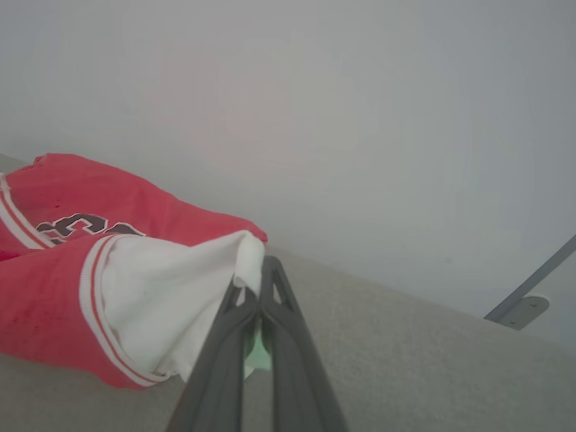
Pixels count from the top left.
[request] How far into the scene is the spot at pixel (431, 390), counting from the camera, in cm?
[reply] 26.4 cm
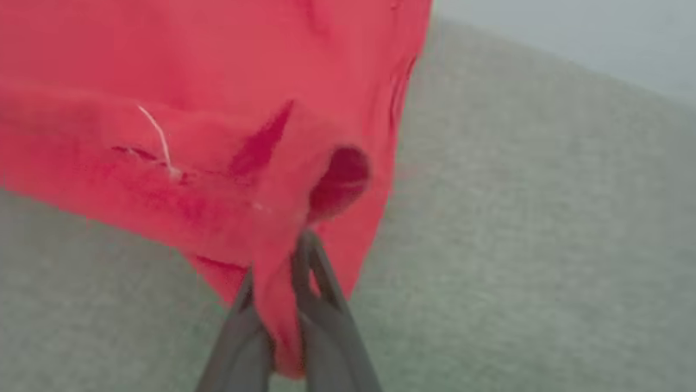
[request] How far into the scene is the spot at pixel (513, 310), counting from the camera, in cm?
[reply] 20.8 cm
